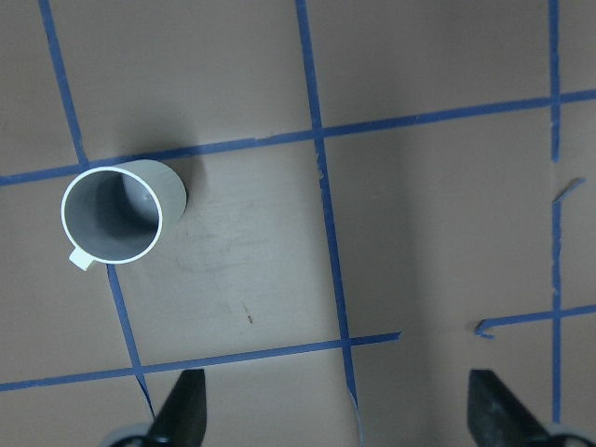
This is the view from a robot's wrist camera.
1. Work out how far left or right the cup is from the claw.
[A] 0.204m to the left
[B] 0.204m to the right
A
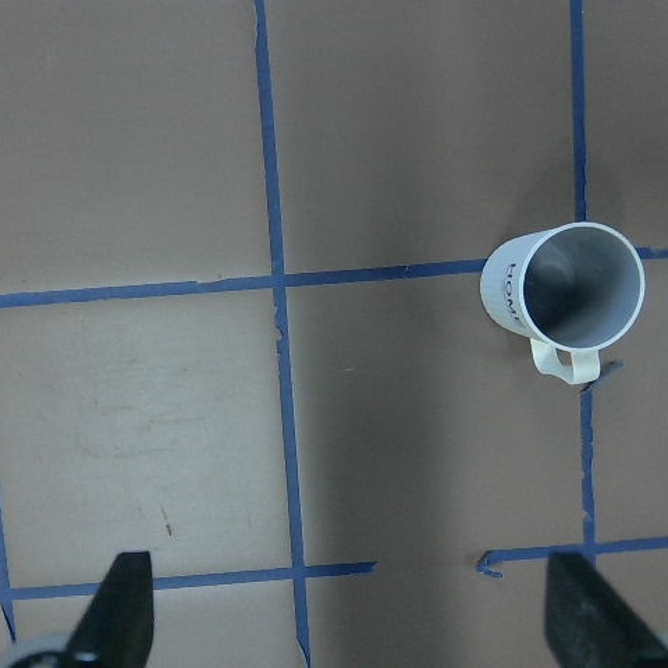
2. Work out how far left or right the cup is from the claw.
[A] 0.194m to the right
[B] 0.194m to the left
A
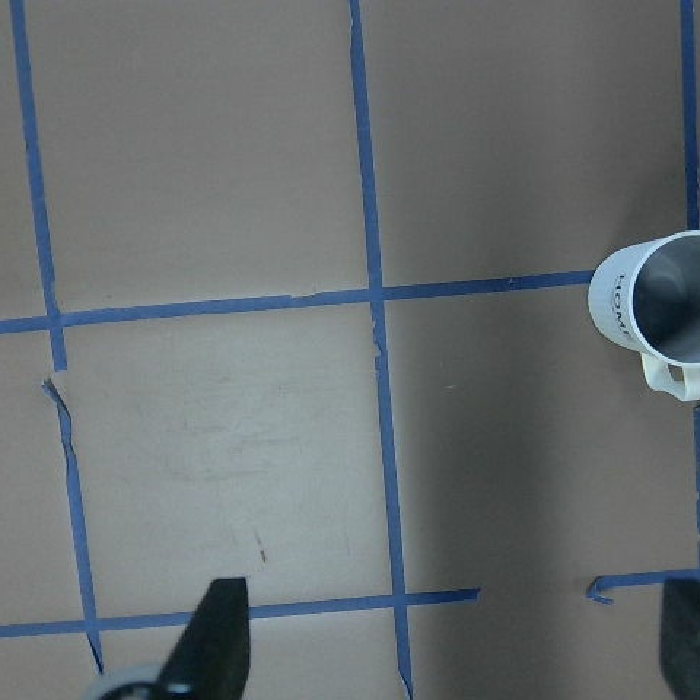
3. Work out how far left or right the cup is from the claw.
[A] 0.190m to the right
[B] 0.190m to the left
A
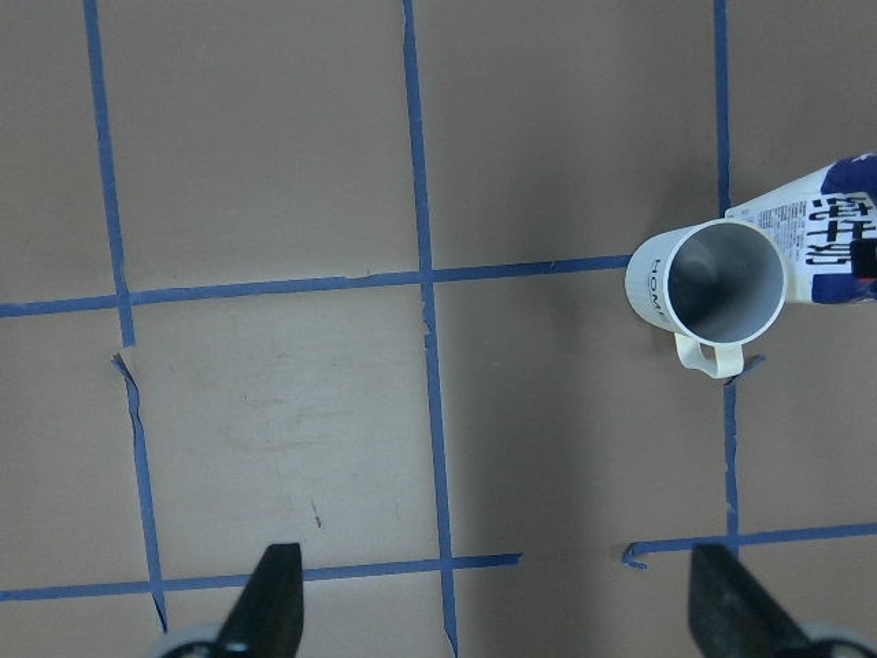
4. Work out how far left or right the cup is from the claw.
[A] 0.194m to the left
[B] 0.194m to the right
B
